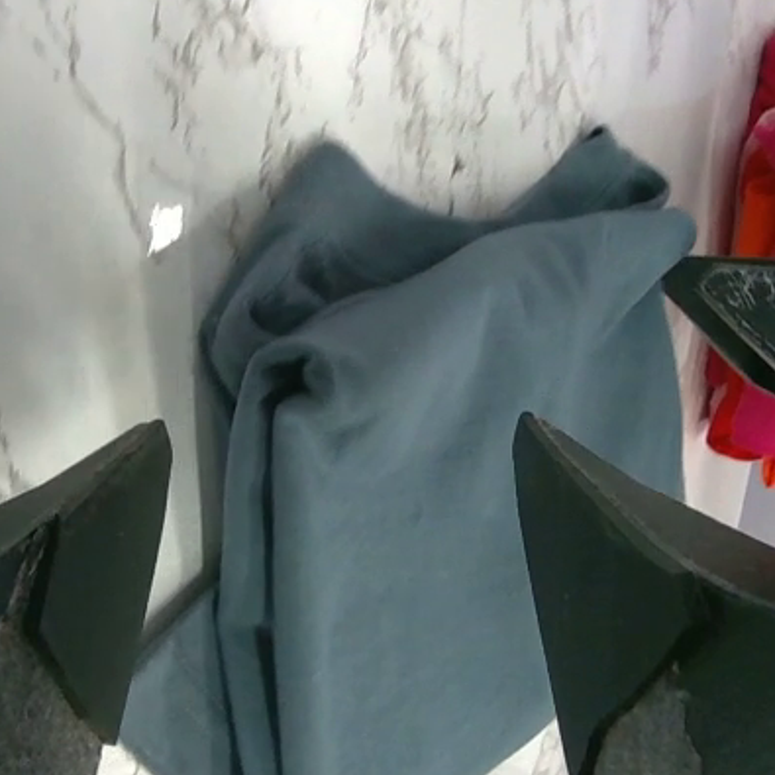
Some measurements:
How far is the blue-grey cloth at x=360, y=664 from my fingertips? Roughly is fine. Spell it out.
eleven centimetres

